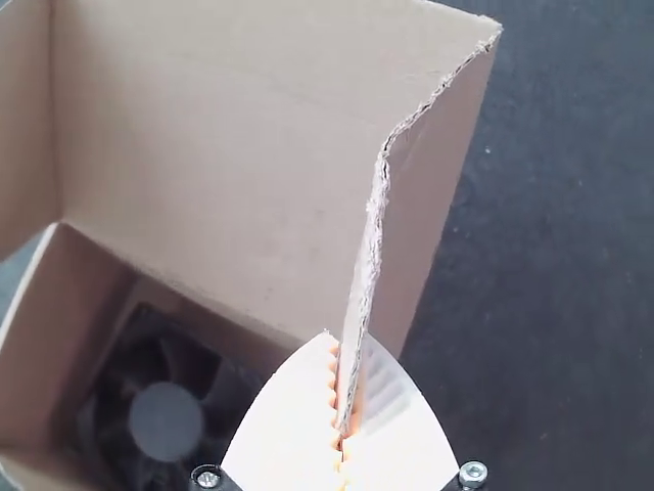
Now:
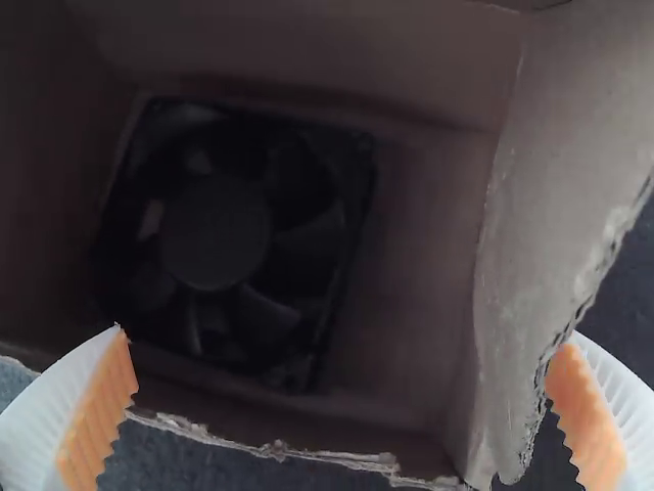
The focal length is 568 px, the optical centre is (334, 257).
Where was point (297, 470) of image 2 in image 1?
out of view
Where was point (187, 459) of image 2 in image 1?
out of view
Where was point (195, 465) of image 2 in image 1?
out of view
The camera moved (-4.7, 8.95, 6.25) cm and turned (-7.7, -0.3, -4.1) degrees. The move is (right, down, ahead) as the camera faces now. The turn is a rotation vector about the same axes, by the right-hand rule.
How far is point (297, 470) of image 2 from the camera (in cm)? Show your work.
Match in image 1: out of view, so can't triangulate
Depth by eye ≈ 20.1 cm
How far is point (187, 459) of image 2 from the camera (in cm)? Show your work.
Match in image 1: out of view, so can't triangulate
Depth by eye ≈ 20.6 cm
